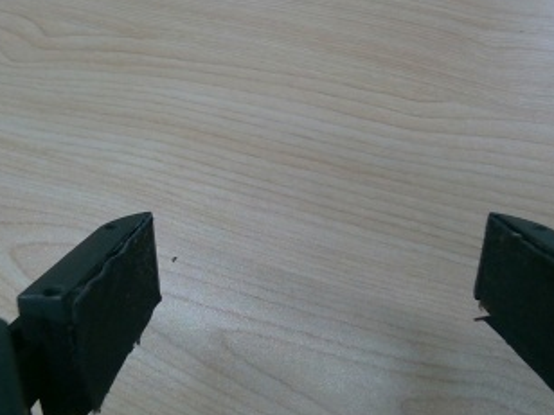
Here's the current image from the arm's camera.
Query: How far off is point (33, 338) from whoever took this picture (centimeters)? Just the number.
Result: 6.2
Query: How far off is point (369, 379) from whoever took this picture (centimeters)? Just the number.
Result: 11.0
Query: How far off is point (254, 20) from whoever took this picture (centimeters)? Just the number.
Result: 21.3
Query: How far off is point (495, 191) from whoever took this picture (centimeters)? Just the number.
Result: 14.3
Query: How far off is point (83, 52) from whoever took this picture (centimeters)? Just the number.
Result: 20.8
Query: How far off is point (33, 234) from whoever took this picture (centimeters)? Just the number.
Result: 14.7
